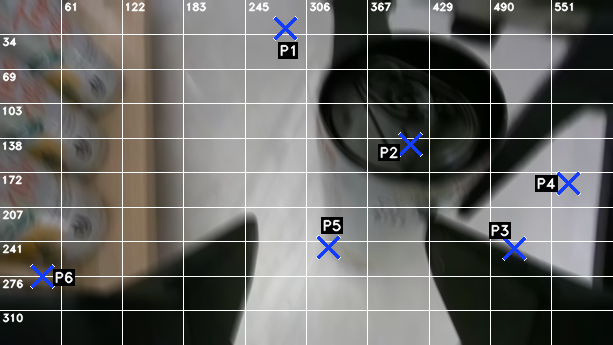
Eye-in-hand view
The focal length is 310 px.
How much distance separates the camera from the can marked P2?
It's about 4.0 inches away.
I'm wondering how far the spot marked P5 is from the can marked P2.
5.7 inches or so.
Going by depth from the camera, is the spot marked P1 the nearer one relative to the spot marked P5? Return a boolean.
false
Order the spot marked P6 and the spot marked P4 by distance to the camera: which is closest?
The spot marked P6 is in front.
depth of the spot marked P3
Depth: 8.6 inches.
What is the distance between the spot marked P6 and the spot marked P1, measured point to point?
~11.4 inches
